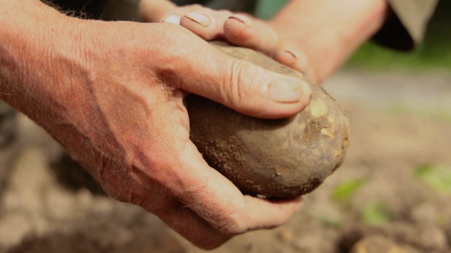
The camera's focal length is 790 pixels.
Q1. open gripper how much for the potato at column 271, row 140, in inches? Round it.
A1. 3 inches

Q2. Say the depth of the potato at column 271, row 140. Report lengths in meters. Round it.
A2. 0.41 meters

